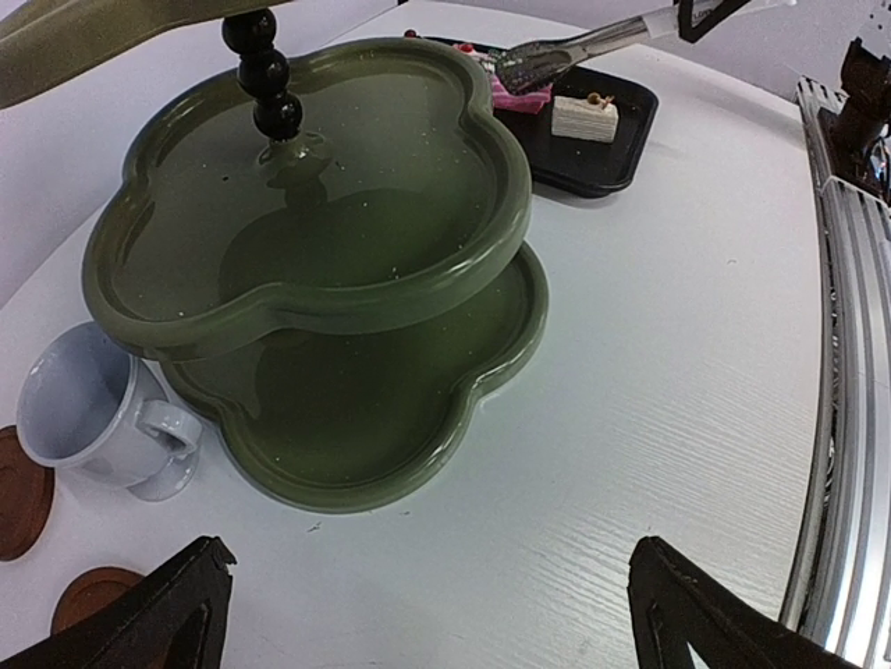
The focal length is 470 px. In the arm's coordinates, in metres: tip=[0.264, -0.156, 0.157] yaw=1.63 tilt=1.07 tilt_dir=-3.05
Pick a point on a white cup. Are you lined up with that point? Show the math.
White cup: at (98, 410)
Where the gripper would land if lowered straight down: (449, 603)
Offset right in the image ≈ -0.217 m
Offset up in the image ≈ 0.089 m
Image right, in the arm's axes = (cos(yaw), sin(yaw)) = (cos(1.63), sin(1.63)) = (-0.059, 0.998)
Image up, in the arm's axes = (-sin(yaw), cos(yaw)) = (-0.998, -0.059)
Move = offset right × image right + offset up × image up = -0.217 × (-0.059, 0.998) + 0.089 × (-0.998, -0.059) = (-0.076, -0.222) m
Goal = tip + move = (0.264, -0.156) + (-0.076, -0.222) = (0.188, -0.378) m
Length of the move = √((-0.076)² + (-0.222)²) = 0.235 m
Lined up (within 0.02 m)? 0.235 ≥ 0.02, so no
